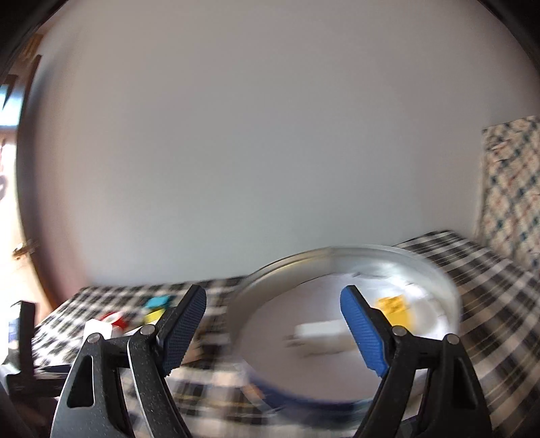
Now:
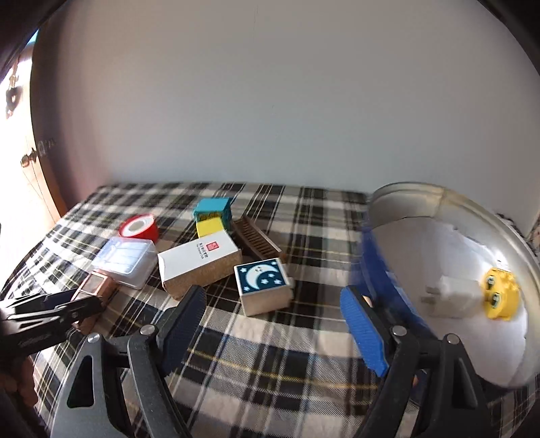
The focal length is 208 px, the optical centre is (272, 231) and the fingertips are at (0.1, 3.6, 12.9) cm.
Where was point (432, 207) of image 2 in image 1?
[325, 265]
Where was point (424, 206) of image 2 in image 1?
[316, 268]
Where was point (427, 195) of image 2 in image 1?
[313, 259]
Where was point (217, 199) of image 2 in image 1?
[163, 297]
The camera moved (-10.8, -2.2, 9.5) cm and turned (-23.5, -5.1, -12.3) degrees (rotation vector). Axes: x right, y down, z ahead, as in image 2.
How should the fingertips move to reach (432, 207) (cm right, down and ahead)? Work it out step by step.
Same point in image 1: (325, 265)
Lens distortion: too large to triangulate
Depth by eye ~ 22.3 cm
Right of the camera ~ 22.2 cm
Down from the camera ~ -3.4 cm
Offset = (right, down, depth) - fingertips = (22.2, -3.4, 22.3) - (0.1, 3.6, 12.9) = (22.1, -7.0, 9.4) cm
Would closing now pinch that exact spot? no
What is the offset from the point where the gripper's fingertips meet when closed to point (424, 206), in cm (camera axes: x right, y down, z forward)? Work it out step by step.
Same point in image 1: (316, 268)
Lens distortion: too large to triangulate
Depth by eye ~ 22.6 cm
Right of the camera ~ 20.8 cm
Down from the camera ~ -3.4 cm
Offset = (right, down, depth) - fingertips = (20.8, -3.4, 22.6) - (0.1, 3.6, 12.9) = (20.7, -7.0, 9.7) cm
Would closing now pinch that exact spot? no
